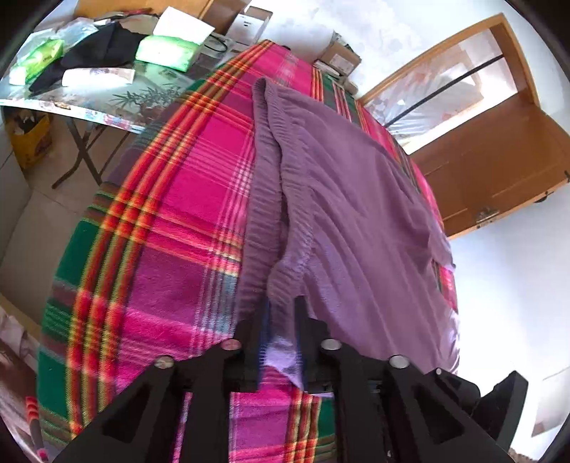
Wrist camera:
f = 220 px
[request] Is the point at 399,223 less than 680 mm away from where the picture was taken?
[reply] yes
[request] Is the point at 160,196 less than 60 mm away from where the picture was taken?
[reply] no
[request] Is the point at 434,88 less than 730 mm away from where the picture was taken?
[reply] no
